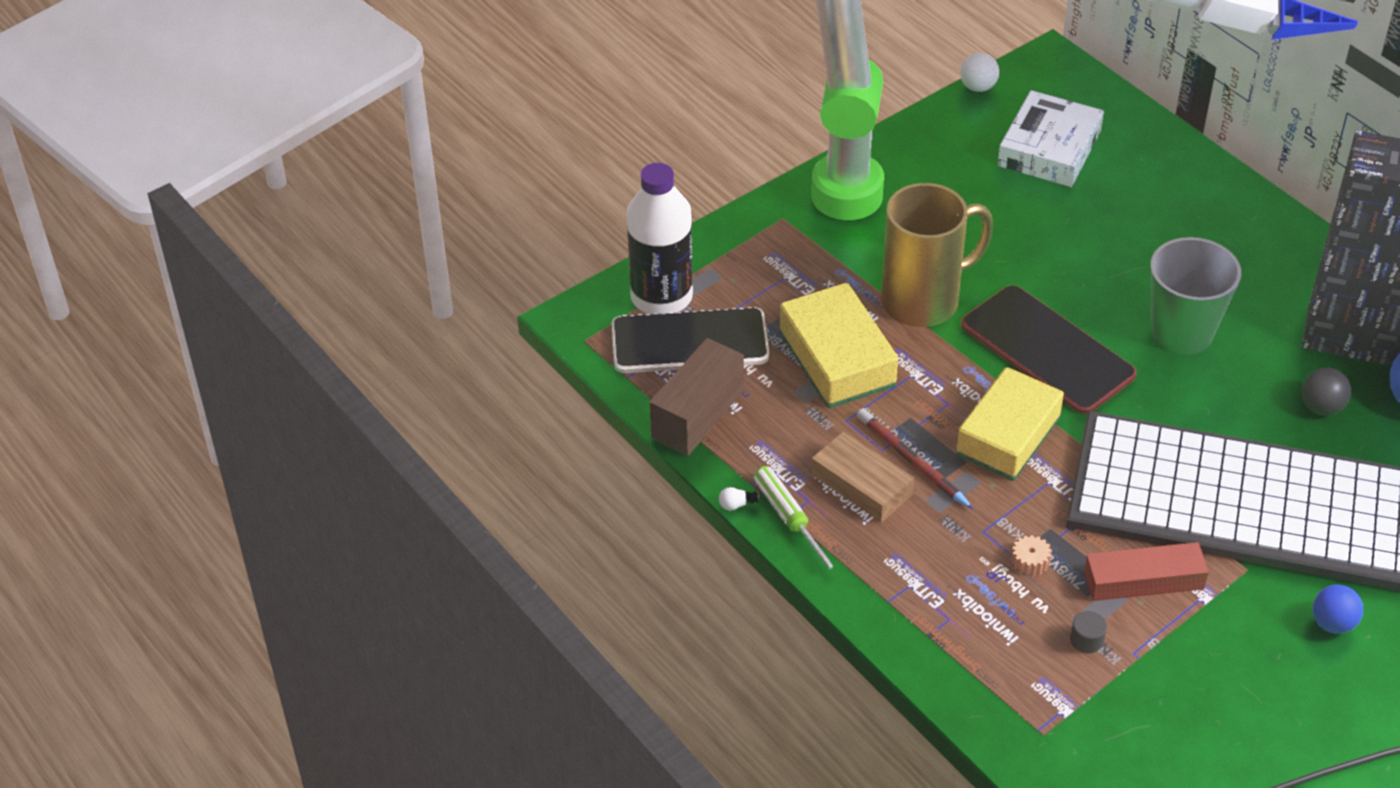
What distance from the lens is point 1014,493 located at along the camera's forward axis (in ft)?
6.400

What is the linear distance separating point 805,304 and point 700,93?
1.423m

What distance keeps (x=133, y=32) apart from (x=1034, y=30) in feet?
4.704

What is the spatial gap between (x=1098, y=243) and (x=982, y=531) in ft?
1.266

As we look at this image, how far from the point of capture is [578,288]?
2.131 m

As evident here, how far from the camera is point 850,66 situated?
2065 millimetres

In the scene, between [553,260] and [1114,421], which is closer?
[1114,421]

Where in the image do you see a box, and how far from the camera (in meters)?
[1050,138], 2.226 meters

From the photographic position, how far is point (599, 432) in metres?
2.957

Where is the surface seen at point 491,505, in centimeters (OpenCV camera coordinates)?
(-26.8, 14.4, 287.5)

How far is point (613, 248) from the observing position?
319.5cm

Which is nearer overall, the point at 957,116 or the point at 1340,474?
the point at 1340,474

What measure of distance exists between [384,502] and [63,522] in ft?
4.551

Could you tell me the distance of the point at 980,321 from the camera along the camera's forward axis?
82.03 inches

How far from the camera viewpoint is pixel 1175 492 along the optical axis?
192.7 centimetres

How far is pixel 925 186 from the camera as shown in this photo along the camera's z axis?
2.052 meters

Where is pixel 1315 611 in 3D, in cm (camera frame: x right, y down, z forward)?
(50.6, 17.9, 183.4)

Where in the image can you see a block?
(697, 396)

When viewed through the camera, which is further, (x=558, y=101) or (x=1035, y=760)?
(x=558, y=101)
